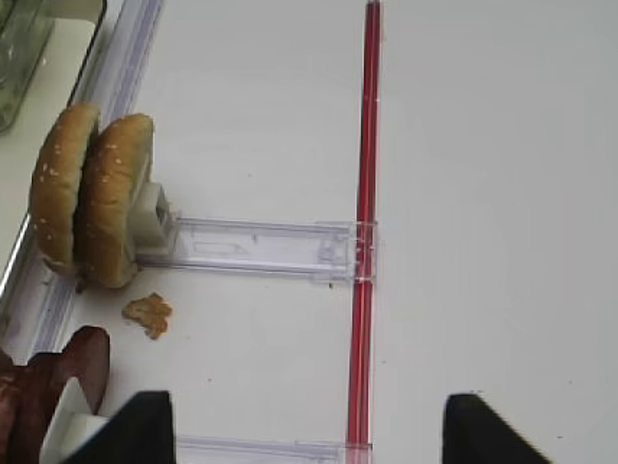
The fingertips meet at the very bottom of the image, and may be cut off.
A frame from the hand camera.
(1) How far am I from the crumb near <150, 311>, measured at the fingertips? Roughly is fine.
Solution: 0.27 metres.
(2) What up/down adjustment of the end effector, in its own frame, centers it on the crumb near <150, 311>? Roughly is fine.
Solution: Down 0.09 metres.
